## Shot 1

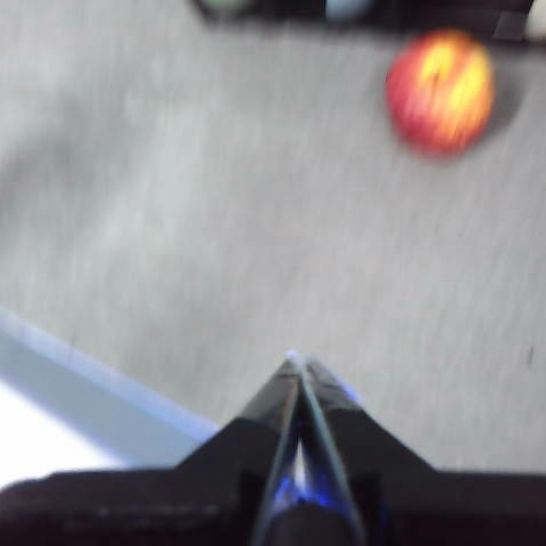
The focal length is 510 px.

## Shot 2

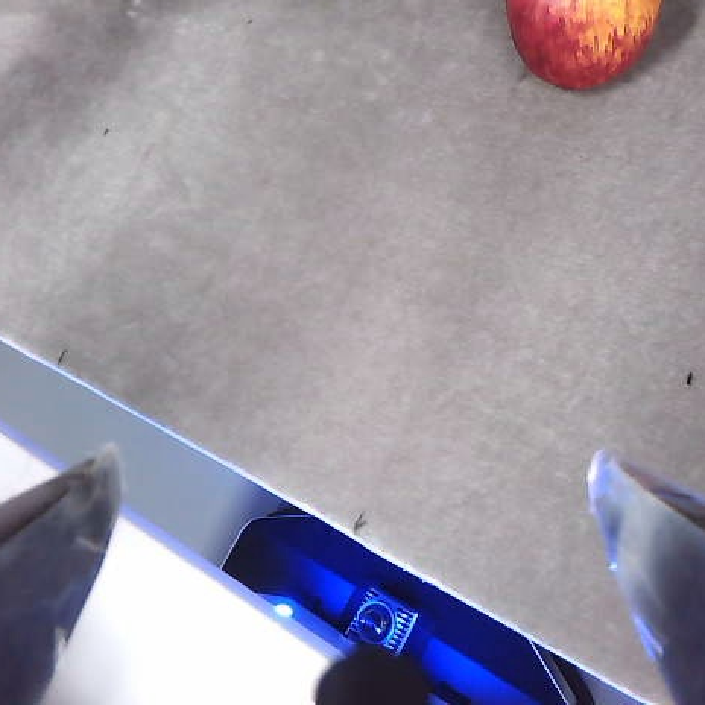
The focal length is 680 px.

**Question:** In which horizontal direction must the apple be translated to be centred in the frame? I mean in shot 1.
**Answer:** left

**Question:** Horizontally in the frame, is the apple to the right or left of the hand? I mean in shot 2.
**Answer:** right

